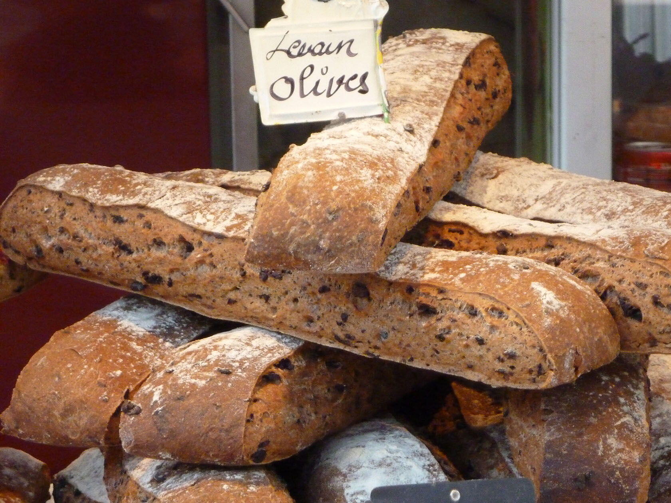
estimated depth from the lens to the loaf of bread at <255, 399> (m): 0.633
